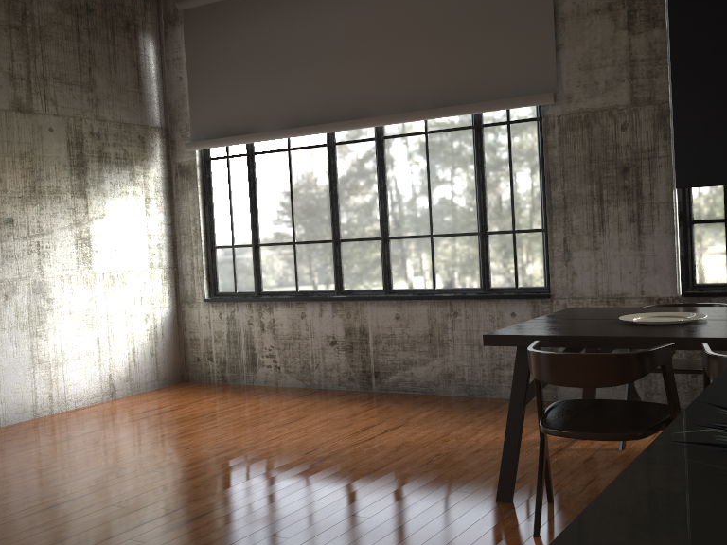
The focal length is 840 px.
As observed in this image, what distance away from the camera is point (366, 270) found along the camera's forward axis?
29.1ft

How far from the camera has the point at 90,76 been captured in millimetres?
9164

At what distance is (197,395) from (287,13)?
13.9 feet

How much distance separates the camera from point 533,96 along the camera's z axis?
7489mm

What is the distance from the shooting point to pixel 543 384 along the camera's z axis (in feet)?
16.0

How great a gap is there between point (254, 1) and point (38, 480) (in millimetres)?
5548

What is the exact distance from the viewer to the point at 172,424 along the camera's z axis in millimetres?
7812

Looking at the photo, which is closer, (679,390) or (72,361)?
(679,390)

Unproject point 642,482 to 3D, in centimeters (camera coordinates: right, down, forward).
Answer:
(38, 29, 114)

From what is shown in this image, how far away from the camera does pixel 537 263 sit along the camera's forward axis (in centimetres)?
784

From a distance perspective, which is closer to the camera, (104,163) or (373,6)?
(373,6)

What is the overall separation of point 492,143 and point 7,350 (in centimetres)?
508

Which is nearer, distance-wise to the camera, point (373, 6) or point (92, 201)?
point (373, 6)

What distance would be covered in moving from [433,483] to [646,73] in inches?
158

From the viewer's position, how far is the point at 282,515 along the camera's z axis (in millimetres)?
5014

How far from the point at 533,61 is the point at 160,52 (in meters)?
4.69

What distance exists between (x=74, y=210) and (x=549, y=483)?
611 cm

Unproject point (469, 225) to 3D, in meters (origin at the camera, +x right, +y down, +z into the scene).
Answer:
(1.05, -0.46, 8.19)

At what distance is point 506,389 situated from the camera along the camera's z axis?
798cm

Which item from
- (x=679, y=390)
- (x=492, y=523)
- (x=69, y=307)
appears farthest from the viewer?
(x=69, y=307)

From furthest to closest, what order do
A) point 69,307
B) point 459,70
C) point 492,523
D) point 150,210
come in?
point 150,210, point 69,307, point 459,70, point 492,523

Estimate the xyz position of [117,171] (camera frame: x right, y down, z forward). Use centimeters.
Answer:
(-272, -112, 945)

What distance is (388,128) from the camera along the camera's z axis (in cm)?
861
